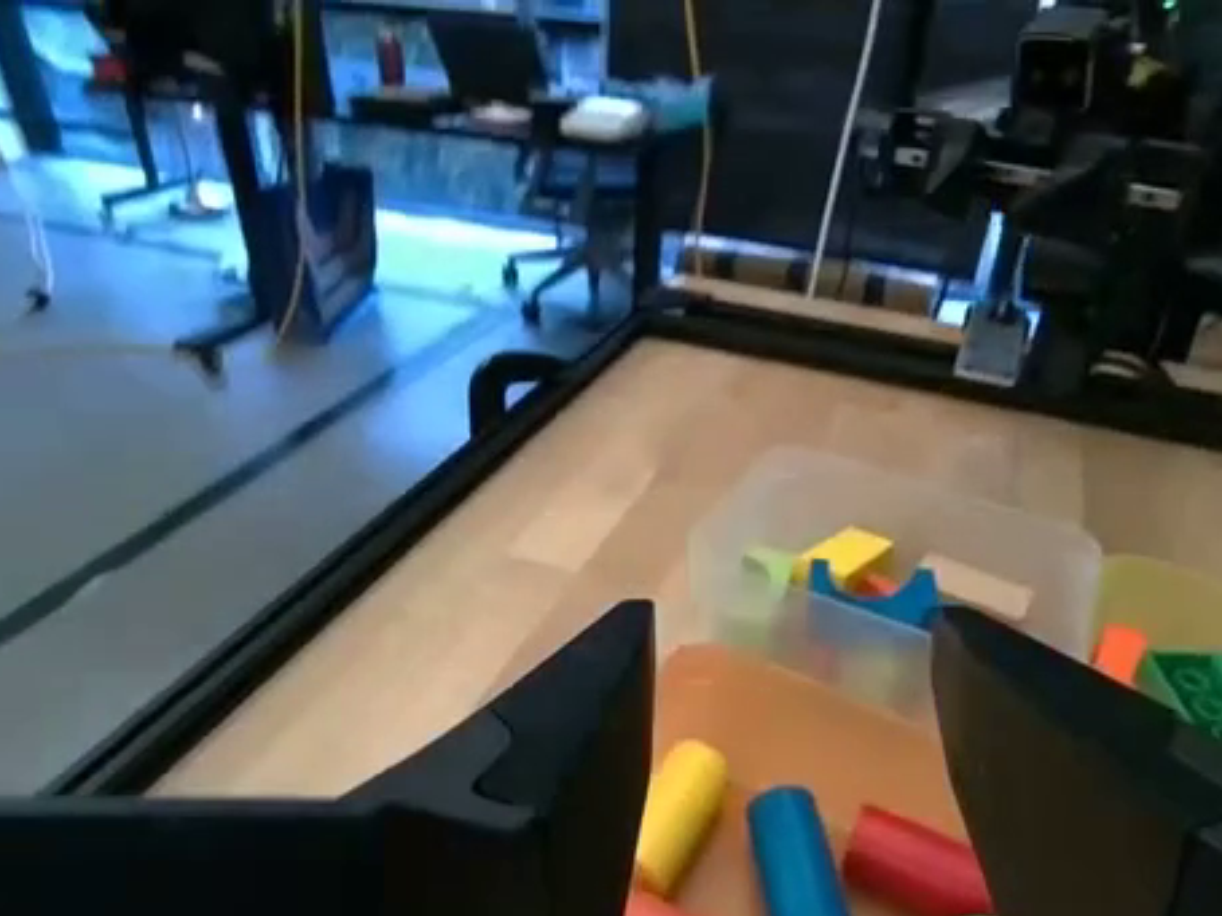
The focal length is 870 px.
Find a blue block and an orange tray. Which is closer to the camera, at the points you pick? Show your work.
Blue block: pixel (788, 836), depth ≈ 32.5 cm
Orange tray: pixel (796, 737), depth ≈ 37.6 cm
Depths: 32.5 < 37.6
Answer: blue block
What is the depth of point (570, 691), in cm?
7.9
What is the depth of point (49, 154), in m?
4.011
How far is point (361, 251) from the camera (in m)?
2.995
